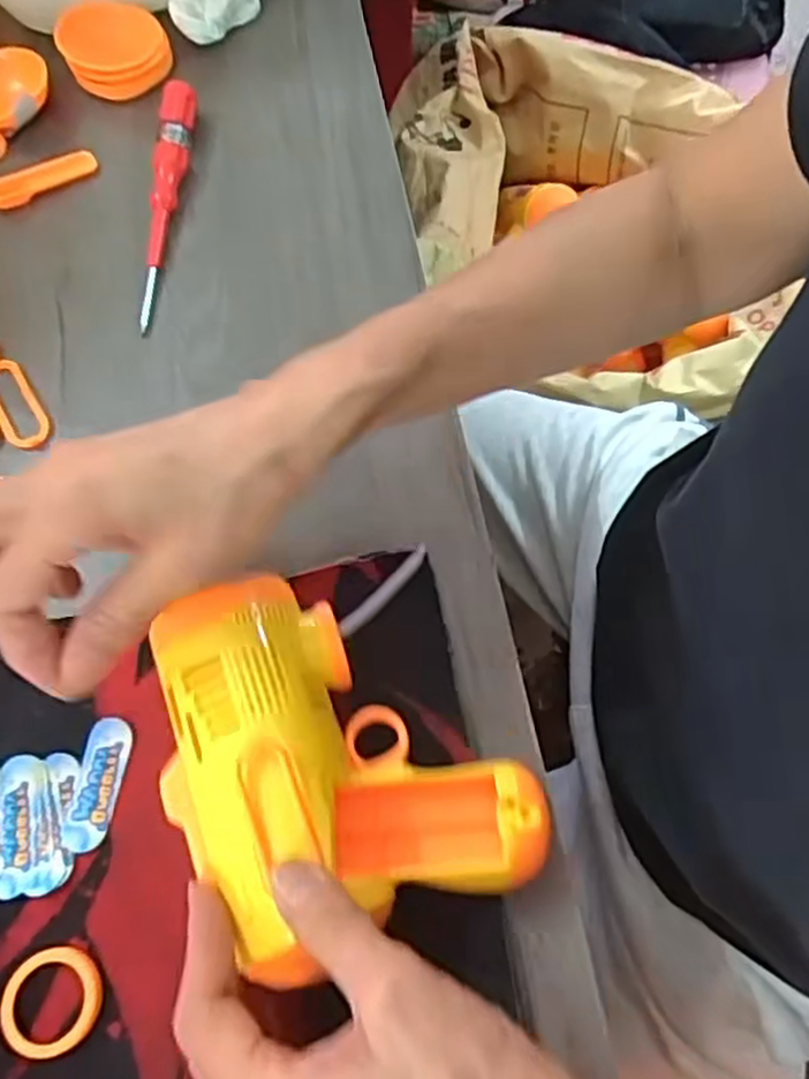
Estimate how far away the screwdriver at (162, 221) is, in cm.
44.3
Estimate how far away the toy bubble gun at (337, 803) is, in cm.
30.3
